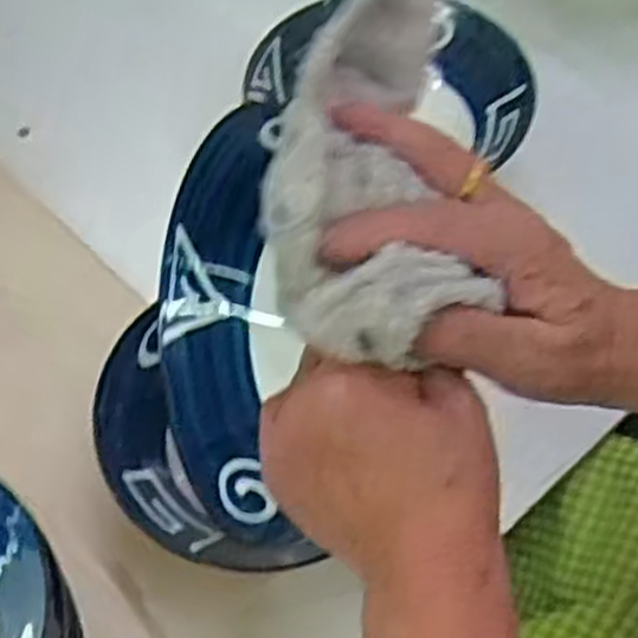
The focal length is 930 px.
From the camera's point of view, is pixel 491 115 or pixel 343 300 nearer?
pixel 343 300

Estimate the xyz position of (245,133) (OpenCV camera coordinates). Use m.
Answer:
(-0.033, -0.081, 0.427)

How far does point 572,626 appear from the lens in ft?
1.679

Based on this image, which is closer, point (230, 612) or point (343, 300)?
point (343, 300)

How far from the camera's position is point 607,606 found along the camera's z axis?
50.8cm

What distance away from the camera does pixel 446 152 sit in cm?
33.8

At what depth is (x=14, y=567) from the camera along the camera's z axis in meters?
0.410

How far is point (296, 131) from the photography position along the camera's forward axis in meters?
0.306

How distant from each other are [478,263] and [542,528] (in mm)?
328

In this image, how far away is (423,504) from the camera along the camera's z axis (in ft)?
0.997

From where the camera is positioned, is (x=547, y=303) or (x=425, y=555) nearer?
(x=425, y=555)

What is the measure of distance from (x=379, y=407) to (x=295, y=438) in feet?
0.106

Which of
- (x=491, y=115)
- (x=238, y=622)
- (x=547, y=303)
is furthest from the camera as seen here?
(x=491, y=115)

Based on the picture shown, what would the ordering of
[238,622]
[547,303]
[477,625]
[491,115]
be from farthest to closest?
[491,115], [238,622], [547,303], [477,625]

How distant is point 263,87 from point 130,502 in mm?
314

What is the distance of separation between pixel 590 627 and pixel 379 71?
322 millimetres

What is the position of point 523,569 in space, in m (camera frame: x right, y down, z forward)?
(0.136, 0.167, 0.605)

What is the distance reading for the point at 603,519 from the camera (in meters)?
0.559

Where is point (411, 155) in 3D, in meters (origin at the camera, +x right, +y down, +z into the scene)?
(0.033, -0.057, 0.338)

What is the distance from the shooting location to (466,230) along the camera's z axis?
32.5cm

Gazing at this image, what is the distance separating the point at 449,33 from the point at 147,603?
0.438 metres

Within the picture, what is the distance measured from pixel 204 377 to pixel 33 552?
0.128 m

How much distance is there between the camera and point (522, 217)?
34.3 centimetres
